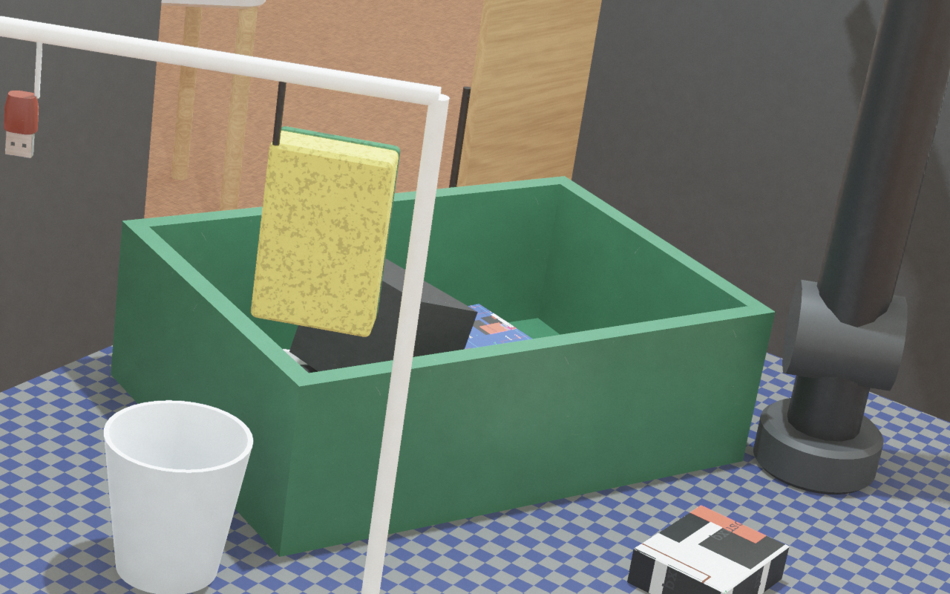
- For my depth test, please say which of the plug located at 21,123 and the box located at 707,557 is the farther object.
[A] the box
[B] the plug
- [A]
- The cup located at 169,504 — depth?
[A] 0.5 metres
[B] 2.6 metres
[C] 0.3 metres
[D] 1.2 metres
- [D]
- Compute the depth difference, the surface at 288,361 minus the sponge located at 324,231.
[A] 0.3 metres
[B] 0.2 metres
- [A]
- Checking: how far is the cup located at 169,504 from the box located at 707,557?
[A] 0.2 metres
[B] 0.3 metres
- [B]
- What is the depth value of the surface at 140,494?
[A] 1.2 metres
[B] 0.6 metres
[C] 0.3 metres
- [A]
- I'd like to know which is nearer the camera: the surface at 53,269 or the surface at 387,575.
[A] the surface at 387,575
[B] the surface at 53,269
- [A]
- Check whether the surface at 272,502 lies at a greater depth than the surface at 575,240.
[A] No
[B] Yes
- [A]
- What depth would a depth sensor at the camera report for the surface at 205,507?
[A] 0.7 metres
[B] 1.2 metres
[C] 0.4 metres
- [B]
